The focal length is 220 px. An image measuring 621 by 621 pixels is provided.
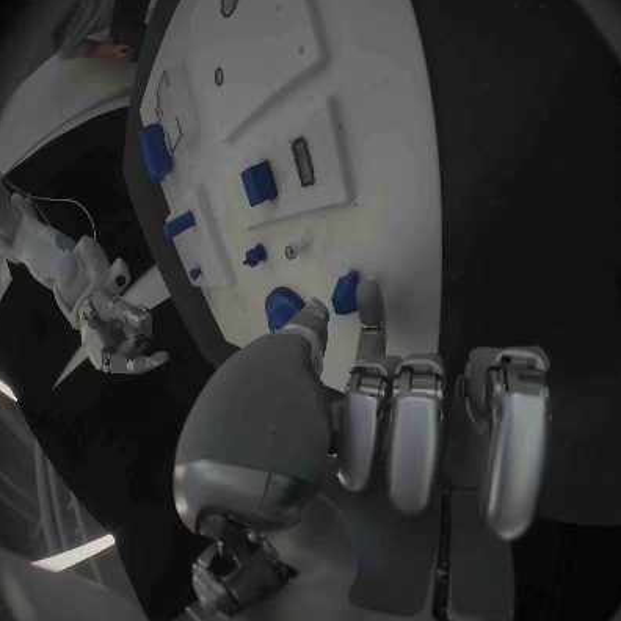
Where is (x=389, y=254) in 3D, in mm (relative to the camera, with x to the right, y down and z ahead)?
(47, -27, 120)

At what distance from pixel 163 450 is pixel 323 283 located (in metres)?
1.474

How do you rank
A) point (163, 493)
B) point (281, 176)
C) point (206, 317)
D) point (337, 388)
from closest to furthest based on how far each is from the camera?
point (281, 176)
point (337, 388)
point (206, 317)
point (163, 493)

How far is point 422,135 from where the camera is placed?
0.260 feet

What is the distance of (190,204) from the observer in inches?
8.81

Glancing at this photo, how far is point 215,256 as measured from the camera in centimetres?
23.8

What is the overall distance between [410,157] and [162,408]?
59.57 inches

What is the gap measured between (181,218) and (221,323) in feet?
0.608

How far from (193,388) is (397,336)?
59.53 inches

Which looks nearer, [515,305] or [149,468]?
[515,305]

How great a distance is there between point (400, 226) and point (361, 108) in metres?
0.055

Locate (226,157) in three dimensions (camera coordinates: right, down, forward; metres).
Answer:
(-0.077, -0.111, 0.169)

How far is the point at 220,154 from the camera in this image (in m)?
0.172

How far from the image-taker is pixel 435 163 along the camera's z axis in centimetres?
8.2

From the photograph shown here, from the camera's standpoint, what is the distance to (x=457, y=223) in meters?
0.091

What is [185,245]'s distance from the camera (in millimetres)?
286

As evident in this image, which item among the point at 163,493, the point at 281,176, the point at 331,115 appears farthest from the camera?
the point at 163,493

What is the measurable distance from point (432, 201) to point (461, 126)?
0.113 feet

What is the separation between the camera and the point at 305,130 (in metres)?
0.107

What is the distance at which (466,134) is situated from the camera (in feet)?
0.227

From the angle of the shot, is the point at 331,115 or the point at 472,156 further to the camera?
the point at 331,115

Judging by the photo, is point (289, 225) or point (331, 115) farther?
point (289, 225)

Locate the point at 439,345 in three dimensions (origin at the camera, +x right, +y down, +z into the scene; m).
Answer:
(0.089, 0.018, 0.127)
